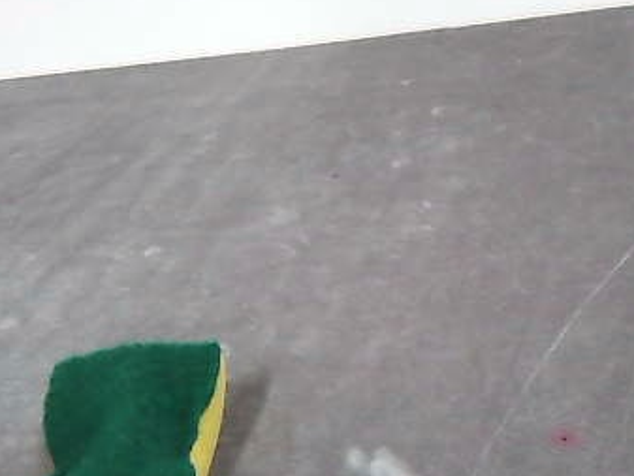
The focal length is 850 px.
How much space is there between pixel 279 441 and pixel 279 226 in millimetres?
180

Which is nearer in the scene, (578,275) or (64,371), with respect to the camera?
(64,371)

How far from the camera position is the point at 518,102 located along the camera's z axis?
57.8cm

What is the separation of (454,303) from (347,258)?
0.07 m

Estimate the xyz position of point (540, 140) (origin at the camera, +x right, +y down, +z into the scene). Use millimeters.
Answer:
(136, -59, 516)

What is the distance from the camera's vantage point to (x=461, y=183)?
19.13 inches

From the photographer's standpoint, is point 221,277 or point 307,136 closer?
point 221,277

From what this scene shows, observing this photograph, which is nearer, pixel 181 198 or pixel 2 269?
pixel 2 269

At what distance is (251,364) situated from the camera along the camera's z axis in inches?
14.54

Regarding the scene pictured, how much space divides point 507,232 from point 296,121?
0.781 feet

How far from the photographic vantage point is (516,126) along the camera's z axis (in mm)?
543

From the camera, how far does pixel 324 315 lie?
39.3 centimetres

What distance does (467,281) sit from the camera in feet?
1.29

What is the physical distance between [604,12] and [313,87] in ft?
0.83

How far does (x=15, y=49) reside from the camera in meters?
0.85

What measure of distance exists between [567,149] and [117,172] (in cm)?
30.1

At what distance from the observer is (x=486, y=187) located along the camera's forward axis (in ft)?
1.56

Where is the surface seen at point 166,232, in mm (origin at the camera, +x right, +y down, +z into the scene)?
(-87, -3, 500)

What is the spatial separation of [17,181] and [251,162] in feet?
0.56

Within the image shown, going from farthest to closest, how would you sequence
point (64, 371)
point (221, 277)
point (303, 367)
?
point (221, 277) > point (303, 367) > point (64, 371)

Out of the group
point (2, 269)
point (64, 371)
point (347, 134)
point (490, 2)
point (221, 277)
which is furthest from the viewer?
point (490, 2)

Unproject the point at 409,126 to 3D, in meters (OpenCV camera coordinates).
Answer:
(0.062, -0.074, 0.576)

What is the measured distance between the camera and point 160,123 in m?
0.67
